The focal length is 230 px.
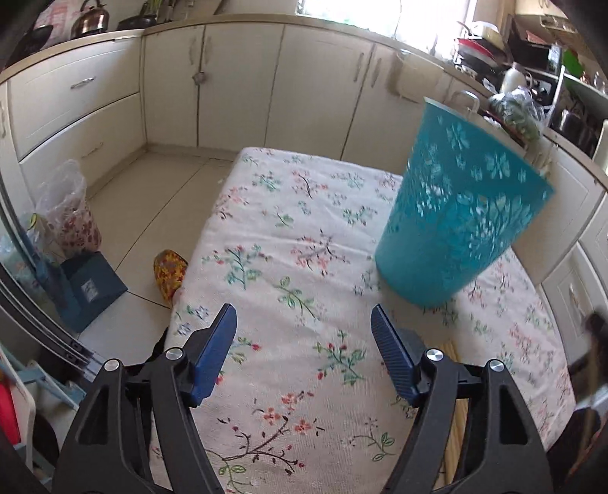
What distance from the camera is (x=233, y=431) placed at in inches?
3.94

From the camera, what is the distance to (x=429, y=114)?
12.6 cm

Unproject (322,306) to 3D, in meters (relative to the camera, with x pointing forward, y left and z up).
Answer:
(0.179, -0.016, -0.047)

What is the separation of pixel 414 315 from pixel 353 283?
0.214 feet

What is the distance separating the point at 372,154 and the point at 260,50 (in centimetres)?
69.9

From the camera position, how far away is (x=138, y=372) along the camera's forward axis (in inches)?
2.51

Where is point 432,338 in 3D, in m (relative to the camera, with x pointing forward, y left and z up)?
(0.174, -0.116, -0.082)

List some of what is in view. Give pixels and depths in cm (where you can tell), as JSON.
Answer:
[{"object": "plastic bag", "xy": [72, 212]}, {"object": "dark blue box", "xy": [91, 288]}, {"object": "floral tablecloth", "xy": [284, 228], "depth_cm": 23.0}, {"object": "patterned slipper", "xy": [169, 273], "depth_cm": 52.8}, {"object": "teal cut-out basket", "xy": [456, 212], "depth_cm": 13.0}]

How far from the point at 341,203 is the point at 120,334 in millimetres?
647

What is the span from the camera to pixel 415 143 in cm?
15.3

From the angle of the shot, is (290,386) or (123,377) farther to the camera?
(290,386)

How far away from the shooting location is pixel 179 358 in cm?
7.0

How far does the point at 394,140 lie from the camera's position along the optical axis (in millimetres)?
934

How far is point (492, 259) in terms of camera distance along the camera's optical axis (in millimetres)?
140

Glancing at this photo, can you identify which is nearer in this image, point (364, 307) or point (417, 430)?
point (417, 430)

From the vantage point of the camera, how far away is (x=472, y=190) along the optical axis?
0.114m

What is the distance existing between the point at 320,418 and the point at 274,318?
3.08 inches

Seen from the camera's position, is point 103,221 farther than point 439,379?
Yes
